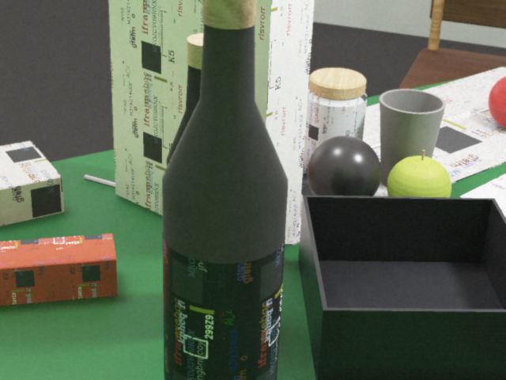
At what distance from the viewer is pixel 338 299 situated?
0.779 metres

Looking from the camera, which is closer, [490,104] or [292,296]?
[292,296]

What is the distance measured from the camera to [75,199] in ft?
3.037

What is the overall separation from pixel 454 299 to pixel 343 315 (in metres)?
0.168

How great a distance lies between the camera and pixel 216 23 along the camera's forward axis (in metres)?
0.504

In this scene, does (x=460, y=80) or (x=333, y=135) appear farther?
(x=460, y=80)

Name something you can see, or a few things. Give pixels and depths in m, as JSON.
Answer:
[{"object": "ball", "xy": [344, 168], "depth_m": 0.877}]

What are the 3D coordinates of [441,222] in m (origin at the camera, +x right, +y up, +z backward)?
(0.166, -0.028, -0.820)

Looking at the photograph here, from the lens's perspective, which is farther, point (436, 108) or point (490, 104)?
point (490, 104)

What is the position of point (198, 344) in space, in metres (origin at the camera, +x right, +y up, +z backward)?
(-0.034, -0.095, -0.575)

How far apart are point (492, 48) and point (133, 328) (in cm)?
355.5

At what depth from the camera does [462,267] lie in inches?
32.73

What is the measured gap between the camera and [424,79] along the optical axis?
2325 millimetres

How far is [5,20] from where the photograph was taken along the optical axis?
13.559ft

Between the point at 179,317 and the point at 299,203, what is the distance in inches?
11.81

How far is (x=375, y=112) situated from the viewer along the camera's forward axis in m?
1.153

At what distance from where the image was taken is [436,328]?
0.663 meters

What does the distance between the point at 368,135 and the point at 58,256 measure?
45.4cm
